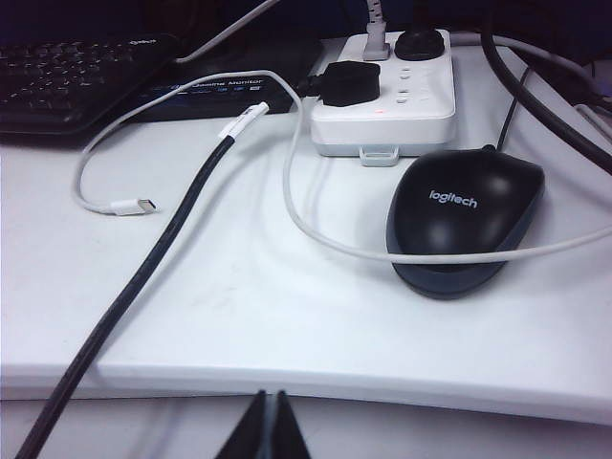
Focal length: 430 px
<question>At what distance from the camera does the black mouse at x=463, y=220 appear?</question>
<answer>about 6.9 inches</answer>
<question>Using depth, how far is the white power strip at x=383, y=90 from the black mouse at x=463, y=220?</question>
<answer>about 5.9 inches</answer>
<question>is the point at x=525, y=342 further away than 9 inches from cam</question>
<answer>no</answer>
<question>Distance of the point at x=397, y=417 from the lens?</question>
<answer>about 6.9 inches</answer>
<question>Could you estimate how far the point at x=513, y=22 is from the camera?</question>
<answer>about 19.6 inches</answer>
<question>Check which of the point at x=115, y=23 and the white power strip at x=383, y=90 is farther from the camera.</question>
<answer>the point at x=115, y=23</answer>
